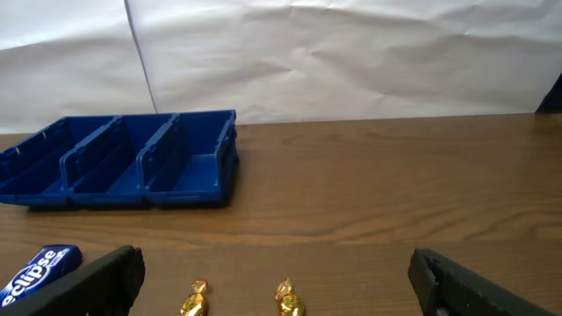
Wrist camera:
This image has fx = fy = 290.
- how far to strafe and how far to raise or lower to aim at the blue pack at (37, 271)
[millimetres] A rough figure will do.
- left by 231 mm, down by 146 mm
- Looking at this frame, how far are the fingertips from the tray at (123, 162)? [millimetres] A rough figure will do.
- around 438 mm
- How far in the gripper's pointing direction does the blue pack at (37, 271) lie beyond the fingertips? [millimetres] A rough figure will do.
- around 110 mm
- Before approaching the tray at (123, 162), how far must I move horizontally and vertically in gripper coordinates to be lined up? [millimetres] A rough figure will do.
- left by 256 mm, down by 146 mm
